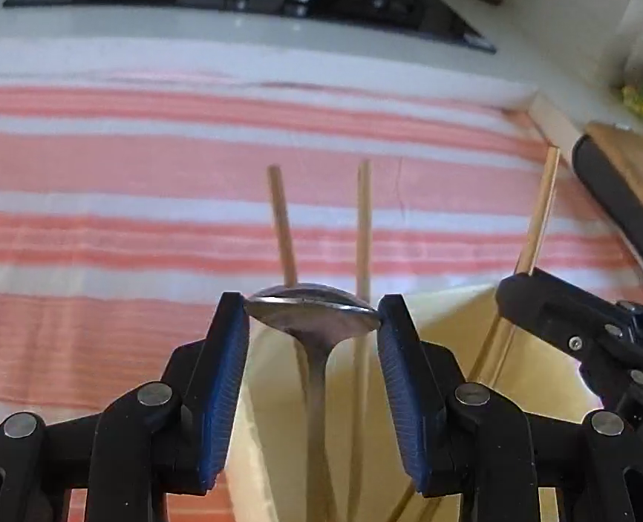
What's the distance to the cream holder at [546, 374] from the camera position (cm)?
21.6 cm.
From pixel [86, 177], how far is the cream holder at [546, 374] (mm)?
380 mm.
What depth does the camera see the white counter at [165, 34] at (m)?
0.453 m.
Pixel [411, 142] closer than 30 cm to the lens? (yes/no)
No.
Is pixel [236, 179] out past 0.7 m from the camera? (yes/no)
No.
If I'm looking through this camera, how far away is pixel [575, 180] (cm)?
56.8 cm.
